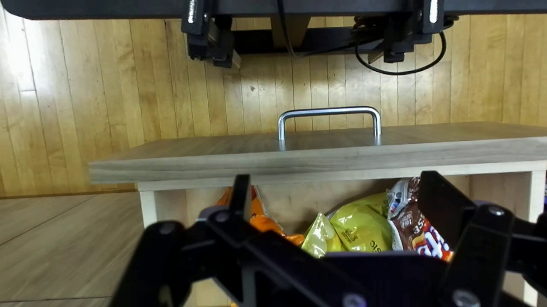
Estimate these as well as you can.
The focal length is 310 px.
- camera range to the drawer handle at <329, 111>: 328 mm
- camera range to the brown bag at <405, 217>: 303 mm
- camera range to the point at <136, 157>: 269 mm
- camera range to the point at <524, 55>: 1014 mm
- camera range to the point at <439, 114>: 1050 mm
- camera range to the orange bag at <263, 217>: 339 mm
- viewer distance to the yellow bag at <363, 226>: 346 mm
